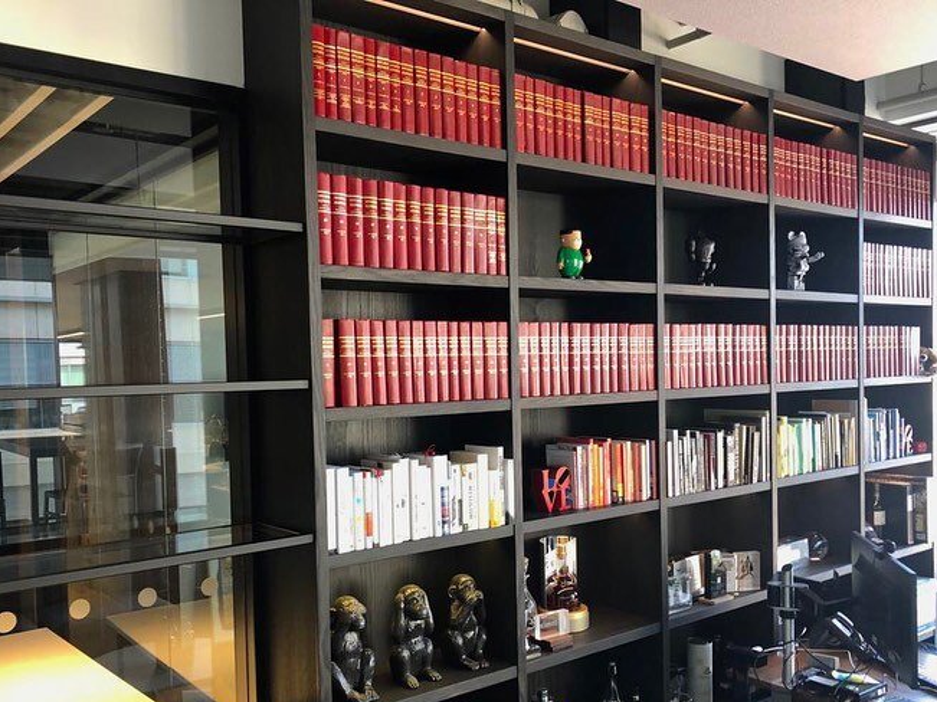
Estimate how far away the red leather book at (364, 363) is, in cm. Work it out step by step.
Edges: (363, 319), (365, 406)
Physical size ≈ 23.3 cm
Size in the image = √((365 - 363)² + (406 - 319)²) = 87 px
Focal length ≈ 900 px
Distance from the camera = focal length · physical size / size in the image = 900 · 23.3 / 87 = 241.0 cm
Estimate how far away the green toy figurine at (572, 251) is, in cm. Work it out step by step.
Edges: (574, 229), (574, 279)
Physical size ≈ 17.1 cm
Size in the image = 279 - 229 = 50 px
Distance from the camera = focal length · physical size / size in the image = 900 · 17.1 / 50 = 307.8 cm
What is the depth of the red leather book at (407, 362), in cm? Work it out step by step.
Edges: (405, 320), (407, 403)
Physical size ≈ 23.3 cm
Size in the image = √((407 - 405)² + (403 - 320)²) = 83 px
Distance from the camera = focal length · physical size / size in the image = 900 · 23.3 / 83 = 252.7 cm
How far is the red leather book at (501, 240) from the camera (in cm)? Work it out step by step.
Edges: (500, 197), (503, 275)
Physical size ≈ 23.3 cm
Size in the image = √((503 - 500)² + (275 - 197)²) = 78 px
Distance from the camera = focal length · physical size / size in the image = 900 · 23.3 / 78 = 268.8 cm
